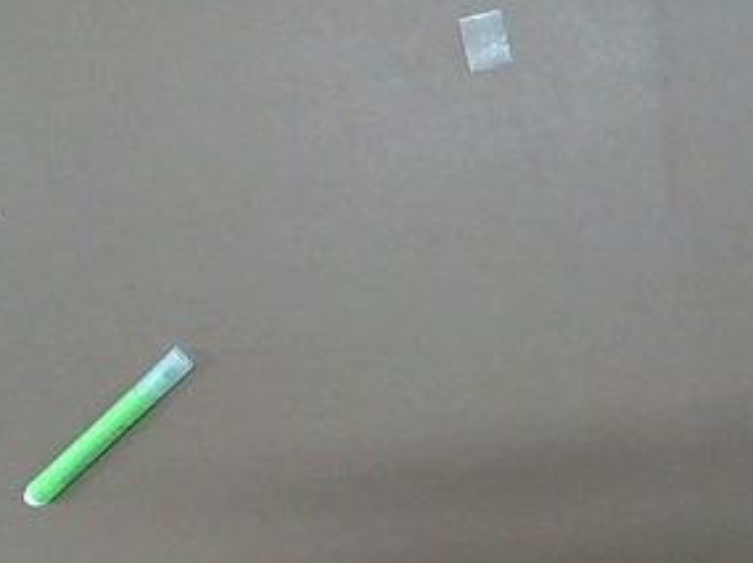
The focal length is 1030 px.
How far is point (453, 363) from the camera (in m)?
0.59
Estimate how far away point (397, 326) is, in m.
0.59
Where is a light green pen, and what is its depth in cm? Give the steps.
Location: (88, 448)
Opposite edges: (28, 504), (186, 356)
Apparent size = sqrt((186 - 28)^2 + (504 - 356)^2) = 216 px
Actual size ≈ 13.3 cm
Depth = focal length * actual size / apparent size = 1030 * 13.3 / 216 = 63.4 cm
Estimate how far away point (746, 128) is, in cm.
55.9
